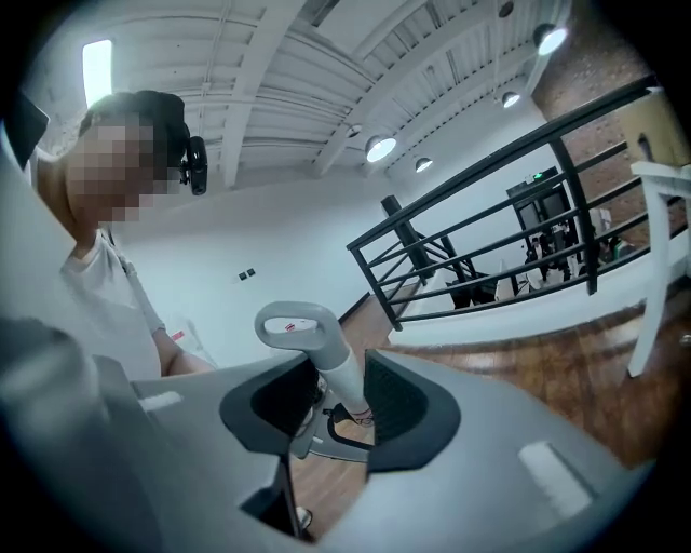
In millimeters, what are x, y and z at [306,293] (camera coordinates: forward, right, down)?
(2330, -547, 328)

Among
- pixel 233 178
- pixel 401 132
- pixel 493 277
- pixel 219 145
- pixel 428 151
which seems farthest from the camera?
pixel 428 151

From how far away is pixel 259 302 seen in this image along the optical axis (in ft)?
6.271

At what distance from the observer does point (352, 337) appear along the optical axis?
75.55 inches

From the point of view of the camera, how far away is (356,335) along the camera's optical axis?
190.1 centimetres

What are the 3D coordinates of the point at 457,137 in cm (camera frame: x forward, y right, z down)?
(327.6, 322.8, -378.2)

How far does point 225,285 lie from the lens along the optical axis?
1.702 meters

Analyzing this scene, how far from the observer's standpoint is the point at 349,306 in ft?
9.020

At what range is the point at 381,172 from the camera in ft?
15.920

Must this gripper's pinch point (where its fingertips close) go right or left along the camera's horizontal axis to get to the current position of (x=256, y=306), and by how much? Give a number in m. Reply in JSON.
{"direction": "left", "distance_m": 1.085}

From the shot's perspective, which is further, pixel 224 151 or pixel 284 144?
pixel 284 144

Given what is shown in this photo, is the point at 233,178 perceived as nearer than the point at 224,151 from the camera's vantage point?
No

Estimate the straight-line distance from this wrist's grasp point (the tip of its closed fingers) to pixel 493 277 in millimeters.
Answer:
1045

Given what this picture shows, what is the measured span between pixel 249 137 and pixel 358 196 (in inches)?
103.08

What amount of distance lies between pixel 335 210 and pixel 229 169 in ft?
6.394

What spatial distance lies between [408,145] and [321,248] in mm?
4309

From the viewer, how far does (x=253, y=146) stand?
177.3 cm

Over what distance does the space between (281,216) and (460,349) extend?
104.29 inches

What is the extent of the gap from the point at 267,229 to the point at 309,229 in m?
0.697

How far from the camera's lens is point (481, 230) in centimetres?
382.0

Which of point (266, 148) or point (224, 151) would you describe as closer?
point (224, 151)

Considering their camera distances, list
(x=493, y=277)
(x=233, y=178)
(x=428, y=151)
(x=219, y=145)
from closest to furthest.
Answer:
(x=493, y=277), (x=219, y=145), (x=233, y=178), (x=428, y=151)

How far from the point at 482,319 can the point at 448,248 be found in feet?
8.327

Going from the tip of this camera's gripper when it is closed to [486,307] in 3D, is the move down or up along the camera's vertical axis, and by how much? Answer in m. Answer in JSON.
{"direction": "down", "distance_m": 0.169}

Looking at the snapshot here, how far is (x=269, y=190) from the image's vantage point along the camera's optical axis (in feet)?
7.555

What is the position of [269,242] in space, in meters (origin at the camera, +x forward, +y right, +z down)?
(2.166, -1.047, -0.400)

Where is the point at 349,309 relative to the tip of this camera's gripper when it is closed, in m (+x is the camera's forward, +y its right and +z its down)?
(2.629, 0.105, 0.609)
